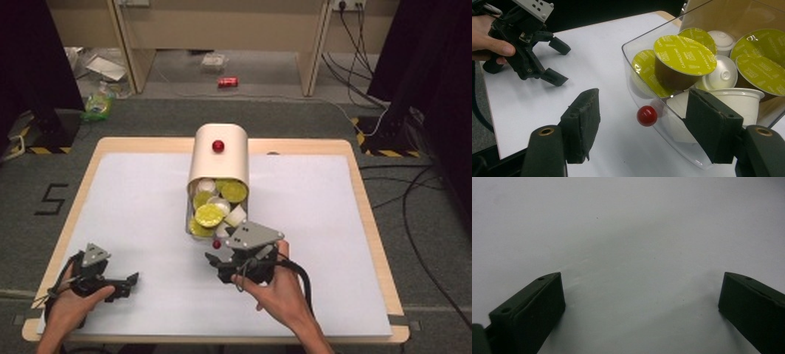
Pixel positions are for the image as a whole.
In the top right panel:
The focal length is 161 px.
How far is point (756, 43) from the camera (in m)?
0.163
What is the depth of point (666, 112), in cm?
12.2
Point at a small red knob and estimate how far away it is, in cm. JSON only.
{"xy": [647, 115], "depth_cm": 12.7}
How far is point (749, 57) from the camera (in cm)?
15.7
